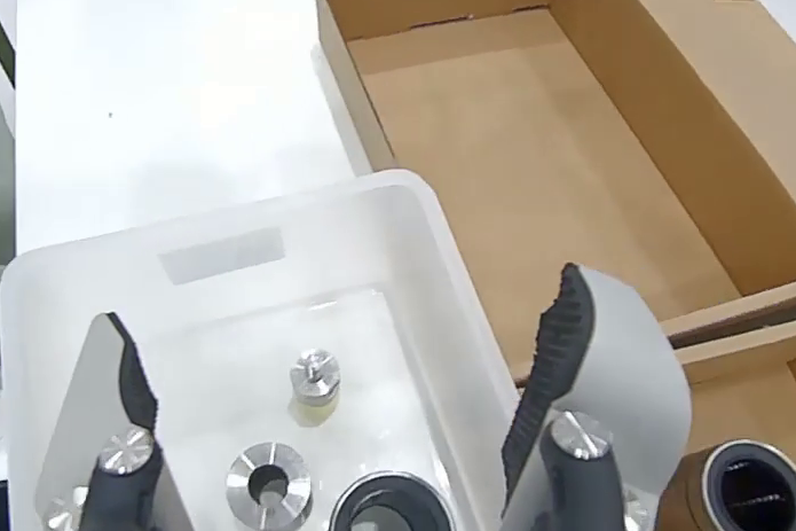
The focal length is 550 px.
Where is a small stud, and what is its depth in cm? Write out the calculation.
Pixel: (314, 383)
Edge pixels: (312, 350), (318, 406)
Span in the image = sqrt((318 - 312)^2 + (406 - 350)^2) = 56 px
Real span ≈ 2.8 cm
Distance = focal length * real span / span in the image = 550 * 2.8 / 56 = 27.5 cm
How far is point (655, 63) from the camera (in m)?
0.379
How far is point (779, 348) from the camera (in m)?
0.289
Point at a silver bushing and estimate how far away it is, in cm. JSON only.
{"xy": [268, 491], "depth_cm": 25.4}
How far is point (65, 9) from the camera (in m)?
0.447
